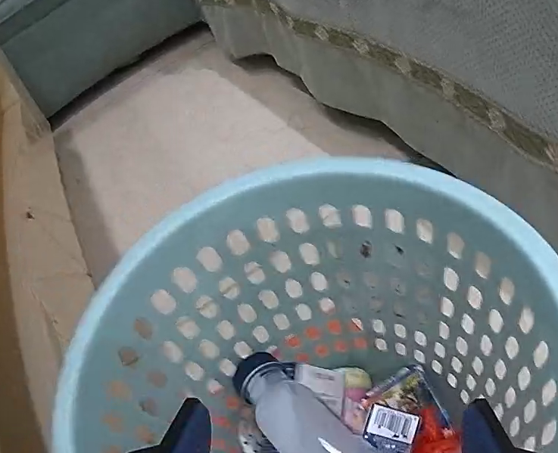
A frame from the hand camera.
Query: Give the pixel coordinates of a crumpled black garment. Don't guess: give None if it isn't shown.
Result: None
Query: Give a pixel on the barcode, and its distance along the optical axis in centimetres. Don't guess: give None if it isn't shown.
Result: (x=393, y=424), 31.9 cm
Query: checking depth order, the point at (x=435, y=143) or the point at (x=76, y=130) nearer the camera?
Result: the point at (x=435, y=143)
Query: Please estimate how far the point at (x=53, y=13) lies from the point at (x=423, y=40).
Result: 95.9 cm
